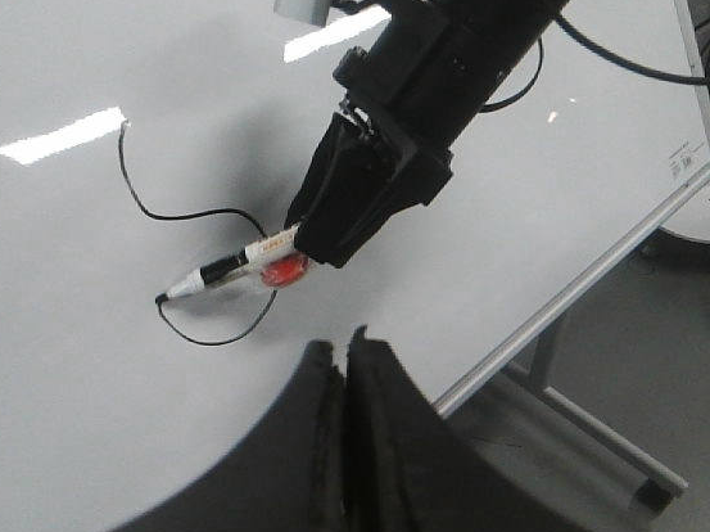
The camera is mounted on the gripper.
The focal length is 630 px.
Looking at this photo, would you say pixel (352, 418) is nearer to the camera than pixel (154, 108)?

Yes

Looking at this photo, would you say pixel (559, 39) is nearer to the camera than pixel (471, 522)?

No

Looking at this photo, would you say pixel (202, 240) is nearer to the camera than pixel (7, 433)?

No

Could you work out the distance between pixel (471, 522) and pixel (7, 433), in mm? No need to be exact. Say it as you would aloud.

Three hundred twenty-one millimetres

